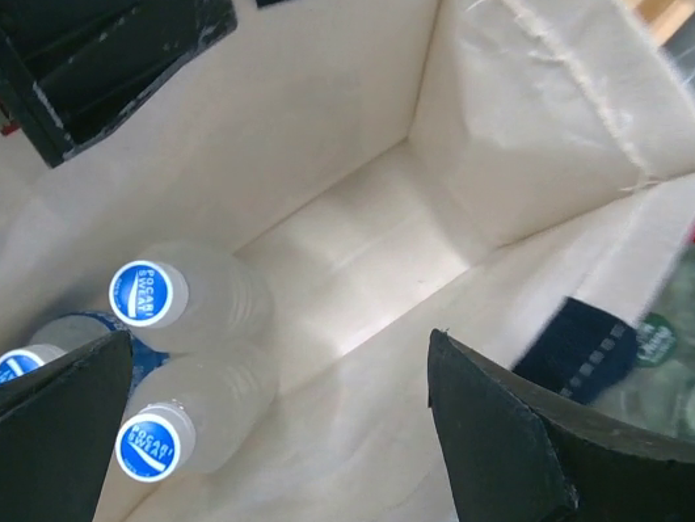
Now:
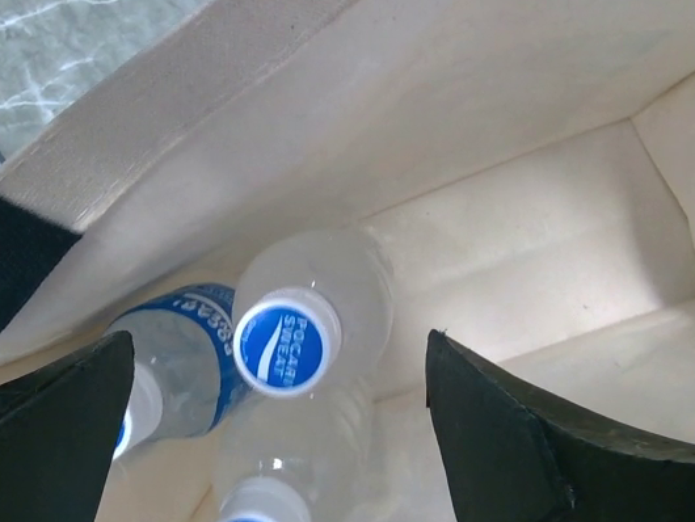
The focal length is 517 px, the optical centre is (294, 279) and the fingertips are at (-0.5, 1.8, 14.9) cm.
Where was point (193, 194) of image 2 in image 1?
[71, 206]
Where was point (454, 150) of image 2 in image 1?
[284, 181]
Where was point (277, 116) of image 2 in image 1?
[115, 147]
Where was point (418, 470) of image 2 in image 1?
[311, 425]
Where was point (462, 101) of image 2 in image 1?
[263, 138]
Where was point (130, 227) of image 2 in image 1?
[28, 230]
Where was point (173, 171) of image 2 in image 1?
[53, 187]
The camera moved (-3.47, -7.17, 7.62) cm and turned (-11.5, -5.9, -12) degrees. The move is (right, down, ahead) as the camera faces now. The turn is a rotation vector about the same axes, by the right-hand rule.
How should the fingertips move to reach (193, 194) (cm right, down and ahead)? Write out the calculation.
Match in image 1: (71, 206)
Lens distortion: small
Corrected for the turn = (71, 206) rotated by (11.5, 5.9, 12) degrees = (152, 60)
Parallax in y = 60 − 194 = -134 px
Pixels from centre = 60 − 279 = -219 px
Depth = (focal length × move down − pixels from centre × move ahead) / parallax = (517 × (-7.17) − (-219) × 7.62) / (-134) = (-3706.89 − (-1668.78)) / (-134) = -2038.11 / (-134) = 15.2 cm
Right of the camera = (x − centre x) × depth / focal length = (193 − 294) × 15.2 / 517 = -3.0 cm
Down from the camera = (y − centre y) × depth / focal length = (194 − 279) × 15.2 / 517 = -2.5 cm
Offset = (right, down, depth) − fingertips = (-3.0, -2.5, 15.2) − (-0.5, 1.8, 14.9) = (-2.5, -4.3, 0.3) cm
Between the fingers? no
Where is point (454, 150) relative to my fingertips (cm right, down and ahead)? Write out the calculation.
Match in image 1: (284, 181)
Lens distortion: small
Corrected for the turn = (284, 181) rotated by (11.5, 5.9, 12) degrees = (372, 73)
Parallax in x = 372 − 454 = -82 px
Pixels from centre = 372 − 294 = 78 px
Depth = (focal length × move right − pixels from centre × move ahead) / parallax = (517 × (-3.47) − 78 × 7.62) / (-82) = (-1793.99 − 594.36) / (-82) = -2388.35 / (-82) = 29.1 cm
Right of the camera = (x − centre x) × depth / focal length = (454 − 294) × 29.1 / 517 = 9.0 cm
Down from the camera = (y − centre y) × depth / focal length = (150 − 279) × 29.1 / 517 = -7.3 cm
Offset = (right, down, depth) − fingertips = (9.0, -7.3, 29.1) − (-0.5, 1.8, 14.9) = (9.5, -9.1, 14.2) cm
Between the fingers? no
